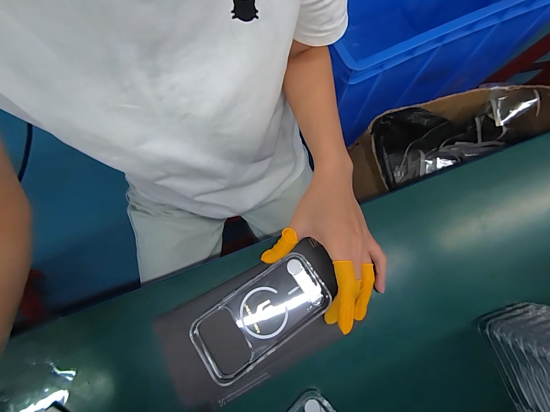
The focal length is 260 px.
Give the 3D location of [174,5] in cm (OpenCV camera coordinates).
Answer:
(-7.8, -15.5, 20.2)

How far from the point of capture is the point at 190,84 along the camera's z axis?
0.26 metres

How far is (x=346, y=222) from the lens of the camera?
0.910 feet

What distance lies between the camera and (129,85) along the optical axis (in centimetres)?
25.1

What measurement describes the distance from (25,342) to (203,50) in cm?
36.1

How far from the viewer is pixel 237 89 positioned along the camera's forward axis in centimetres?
27.5

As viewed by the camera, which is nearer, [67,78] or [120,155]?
[67,78]

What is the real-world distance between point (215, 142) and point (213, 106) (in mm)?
67

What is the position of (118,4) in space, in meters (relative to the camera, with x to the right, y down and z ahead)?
(-0.115, -0.148, 0.192)

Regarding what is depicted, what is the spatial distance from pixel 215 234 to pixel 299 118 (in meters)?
0.30

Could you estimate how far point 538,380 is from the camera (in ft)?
0.78

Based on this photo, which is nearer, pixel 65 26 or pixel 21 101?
pixel 65 26

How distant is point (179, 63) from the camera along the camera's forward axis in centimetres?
24.1

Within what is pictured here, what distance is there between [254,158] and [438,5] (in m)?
0.76

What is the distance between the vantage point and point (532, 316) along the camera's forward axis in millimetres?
273

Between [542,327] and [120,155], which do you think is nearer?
[542,327]

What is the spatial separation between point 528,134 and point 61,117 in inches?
36.22

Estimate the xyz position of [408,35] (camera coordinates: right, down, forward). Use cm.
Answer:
(44.6, -57.0, 87.4)

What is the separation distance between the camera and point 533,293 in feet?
2.50

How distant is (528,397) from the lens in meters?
0.25

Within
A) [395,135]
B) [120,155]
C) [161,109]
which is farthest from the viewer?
[395,135]

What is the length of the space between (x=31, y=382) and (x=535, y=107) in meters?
1.03

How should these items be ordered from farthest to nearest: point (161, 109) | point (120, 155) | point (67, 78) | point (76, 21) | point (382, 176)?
1. point (382, 176)
2. point (120, 155)
3. point (161, 109)
4. point (67, 78)
5. point (76, 21)
